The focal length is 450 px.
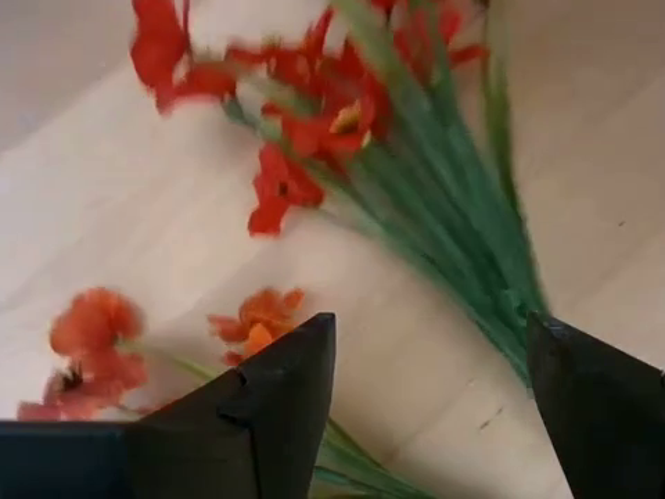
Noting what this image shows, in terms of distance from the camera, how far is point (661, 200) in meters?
0.175

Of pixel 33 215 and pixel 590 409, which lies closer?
pixel 590 409

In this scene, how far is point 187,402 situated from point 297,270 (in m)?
0.115

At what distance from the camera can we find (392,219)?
0.584ft

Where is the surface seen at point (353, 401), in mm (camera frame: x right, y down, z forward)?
(9, 59, 174)

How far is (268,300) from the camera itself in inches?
7.04

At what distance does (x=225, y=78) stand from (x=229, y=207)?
50 mm

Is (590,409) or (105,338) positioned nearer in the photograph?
(590,409)

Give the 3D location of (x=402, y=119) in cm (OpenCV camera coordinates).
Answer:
(2.8, -5.2, 17.7)

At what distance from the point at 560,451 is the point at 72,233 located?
0.602 ft

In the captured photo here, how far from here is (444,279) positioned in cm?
17.5

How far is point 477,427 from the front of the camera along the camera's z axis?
170 millimetres

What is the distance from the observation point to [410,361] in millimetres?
174

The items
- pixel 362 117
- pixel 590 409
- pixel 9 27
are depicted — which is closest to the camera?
pixel 590 409

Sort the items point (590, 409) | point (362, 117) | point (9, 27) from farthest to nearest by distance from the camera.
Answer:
point (9, 27)
point (362, 117)
point (590, 409)

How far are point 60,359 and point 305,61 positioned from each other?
148 millimetres

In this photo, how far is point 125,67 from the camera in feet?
0.625

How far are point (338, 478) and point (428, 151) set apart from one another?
0.434 feet

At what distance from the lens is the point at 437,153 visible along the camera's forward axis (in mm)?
176

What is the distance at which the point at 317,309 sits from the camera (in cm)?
17.8

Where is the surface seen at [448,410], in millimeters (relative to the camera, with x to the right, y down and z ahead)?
(46, 63, 172)

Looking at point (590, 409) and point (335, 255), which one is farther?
point (335, 255)

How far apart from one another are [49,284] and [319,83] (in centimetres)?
13.0
